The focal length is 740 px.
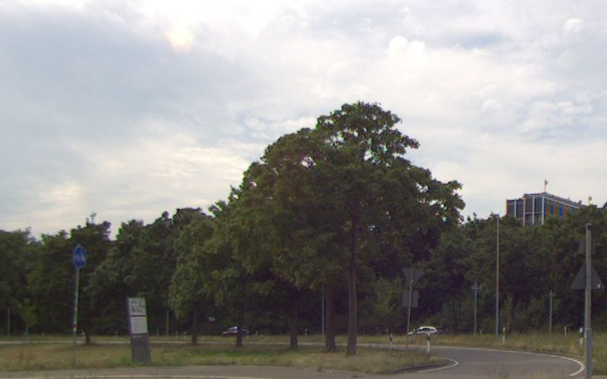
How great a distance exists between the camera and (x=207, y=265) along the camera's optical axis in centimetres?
5456

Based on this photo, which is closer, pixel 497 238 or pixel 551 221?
pixel 497 238

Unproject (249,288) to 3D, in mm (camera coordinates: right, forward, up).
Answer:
(-3441, 49305, -6290)

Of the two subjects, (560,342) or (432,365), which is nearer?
(432,365)

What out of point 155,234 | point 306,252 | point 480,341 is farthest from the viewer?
point 155,234

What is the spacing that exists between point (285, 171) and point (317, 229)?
2.53m

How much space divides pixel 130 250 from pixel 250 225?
45.9m

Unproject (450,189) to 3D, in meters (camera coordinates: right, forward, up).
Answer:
(6.88, 34.24, 0.04)

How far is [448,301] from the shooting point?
77123 millimetres

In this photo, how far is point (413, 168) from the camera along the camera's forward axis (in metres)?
30.4

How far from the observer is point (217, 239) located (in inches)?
2036

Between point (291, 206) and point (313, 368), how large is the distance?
418 inches

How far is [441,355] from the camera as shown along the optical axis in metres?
30.6

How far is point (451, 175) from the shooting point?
33.0 metres

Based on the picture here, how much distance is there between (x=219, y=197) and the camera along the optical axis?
5553 centimetres

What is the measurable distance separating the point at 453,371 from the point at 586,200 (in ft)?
162

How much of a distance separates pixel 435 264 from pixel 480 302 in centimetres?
676

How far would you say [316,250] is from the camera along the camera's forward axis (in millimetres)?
29718

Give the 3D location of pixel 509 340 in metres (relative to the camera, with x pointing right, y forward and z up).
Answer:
(12.40, 42.91, -8.68)

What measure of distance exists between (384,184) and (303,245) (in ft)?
13.9

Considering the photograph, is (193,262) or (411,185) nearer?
(411,185)

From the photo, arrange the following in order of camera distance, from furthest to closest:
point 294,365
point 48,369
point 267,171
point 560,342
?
point 560,342 → point 267,171 → point 294,365 → point 48,369

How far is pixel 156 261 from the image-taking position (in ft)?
242
